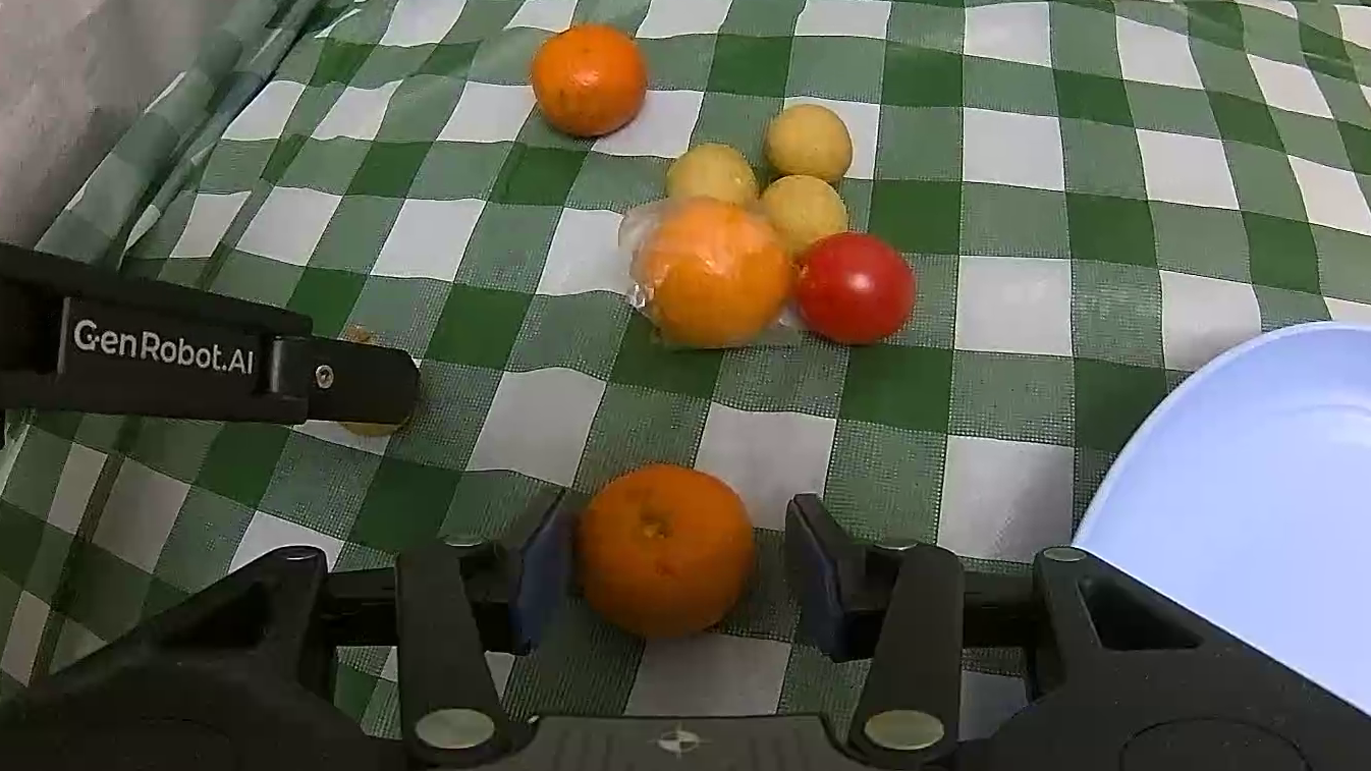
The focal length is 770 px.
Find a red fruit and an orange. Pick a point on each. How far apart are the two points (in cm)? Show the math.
Red fruit: pixel (854, 287), depth ≈ 18.9 cm
Orange: pixel (667, 540), depth ≈ 12.9 cm
Offset in the image plane ≈ 6.6 cm
Depth offset = 18.9 - 12.9 = 6.0 cm
Distance = √(offset in the image plane² + depth offset²) = √(6.6² + 6.0²) = 8.9 cm
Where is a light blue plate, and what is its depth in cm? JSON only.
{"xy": [1312, 494], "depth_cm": 14.2}
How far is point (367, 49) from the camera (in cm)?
30.8
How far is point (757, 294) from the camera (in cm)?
18.9
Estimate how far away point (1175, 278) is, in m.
0.189
